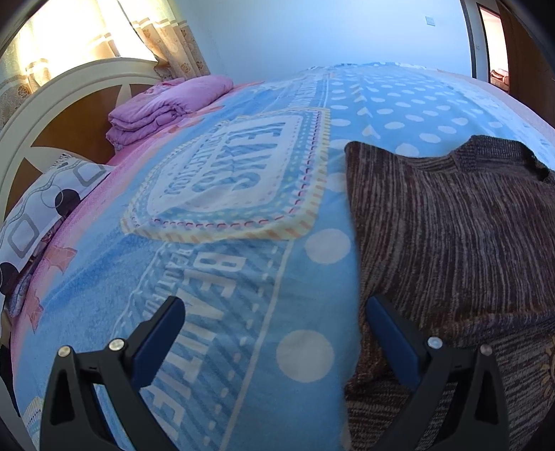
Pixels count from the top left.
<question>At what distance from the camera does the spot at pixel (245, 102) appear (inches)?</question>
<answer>21 inches</answer>
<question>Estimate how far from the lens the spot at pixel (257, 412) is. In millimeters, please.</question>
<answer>77 millimeters</answer>
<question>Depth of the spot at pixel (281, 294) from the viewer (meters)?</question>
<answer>0.12 meters</answer>
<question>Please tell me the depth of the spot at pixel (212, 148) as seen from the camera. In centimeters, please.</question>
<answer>33 centimeters</answer>
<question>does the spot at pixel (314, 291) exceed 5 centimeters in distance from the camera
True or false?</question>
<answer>true</answer>
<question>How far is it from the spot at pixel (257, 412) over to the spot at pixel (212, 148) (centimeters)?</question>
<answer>35 centimeters</answer>
